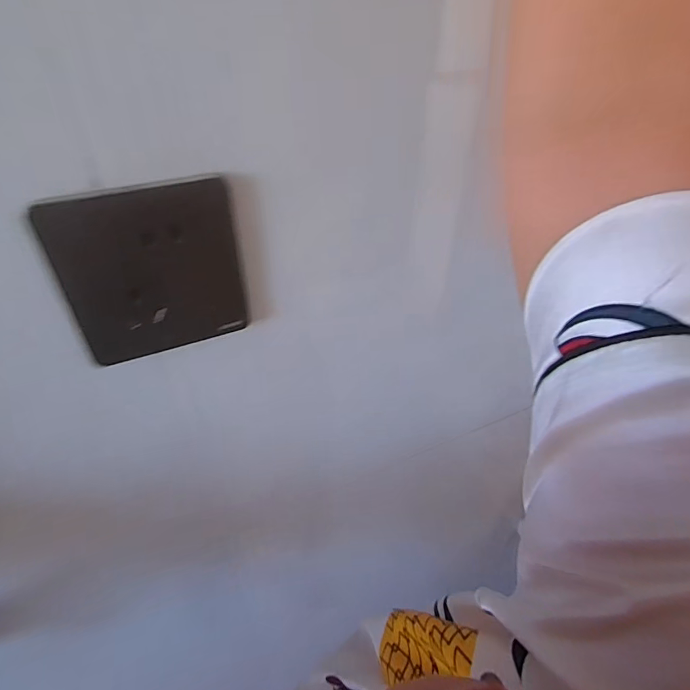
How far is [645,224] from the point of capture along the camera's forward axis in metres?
0.13

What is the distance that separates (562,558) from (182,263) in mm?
206

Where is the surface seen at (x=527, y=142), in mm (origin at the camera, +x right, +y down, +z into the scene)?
(63, -70, 156)

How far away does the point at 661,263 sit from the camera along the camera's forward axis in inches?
4.90

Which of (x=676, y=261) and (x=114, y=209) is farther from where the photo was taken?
(x=114, y=209)

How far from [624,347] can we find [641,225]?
0.03 metres

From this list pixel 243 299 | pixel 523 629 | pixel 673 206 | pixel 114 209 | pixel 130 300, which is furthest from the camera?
pixel 243 299

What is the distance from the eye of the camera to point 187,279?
0.23 meters

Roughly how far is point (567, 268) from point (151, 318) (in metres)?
0.19

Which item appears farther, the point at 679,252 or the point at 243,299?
the point at 243,299

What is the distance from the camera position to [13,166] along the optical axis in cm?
49.6

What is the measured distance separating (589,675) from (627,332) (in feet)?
0.33

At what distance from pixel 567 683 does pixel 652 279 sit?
12.1 centimetres

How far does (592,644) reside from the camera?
0.441 feet

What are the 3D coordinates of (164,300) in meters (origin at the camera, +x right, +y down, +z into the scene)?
(-0.093, -0.023, 0.235)

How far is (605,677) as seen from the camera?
131 millimetres

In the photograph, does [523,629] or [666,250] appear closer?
[666,250]

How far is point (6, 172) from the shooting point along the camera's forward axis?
49.2 centimetres

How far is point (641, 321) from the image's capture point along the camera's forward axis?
0.13m

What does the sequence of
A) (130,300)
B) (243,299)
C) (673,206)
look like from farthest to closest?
(243,299)
(130,300)
(673,206)

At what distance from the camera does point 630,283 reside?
0.13 meters

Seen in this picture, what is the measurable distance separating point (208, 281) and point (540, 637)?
21.0 centimetres

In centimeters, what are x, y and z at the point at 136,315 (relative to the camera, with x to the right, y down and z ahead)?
(-10.6, -1.5, 23.1)
